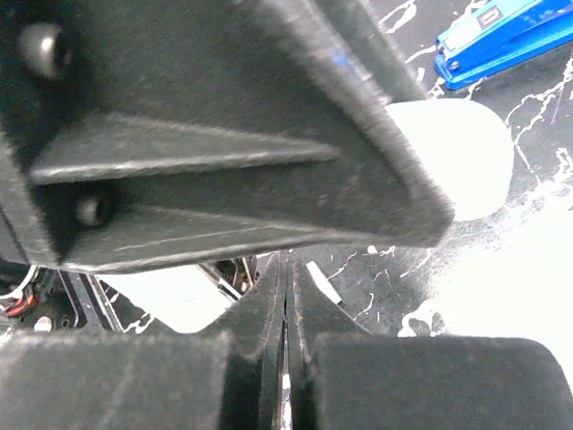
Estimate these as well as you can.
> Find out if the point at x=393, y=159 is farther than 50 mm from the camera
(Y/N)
Y.
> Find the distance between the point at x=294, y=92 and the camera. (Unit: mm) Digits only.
63
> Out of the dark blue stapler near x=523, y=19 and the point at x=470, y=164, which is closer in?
point at x=470, y=164
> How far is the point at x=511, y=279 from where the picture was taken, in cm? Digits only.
25.1
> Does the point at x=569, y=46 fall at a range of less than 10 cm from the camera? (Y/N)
N.
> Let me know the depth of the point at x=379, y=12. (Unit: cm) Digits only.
36.2
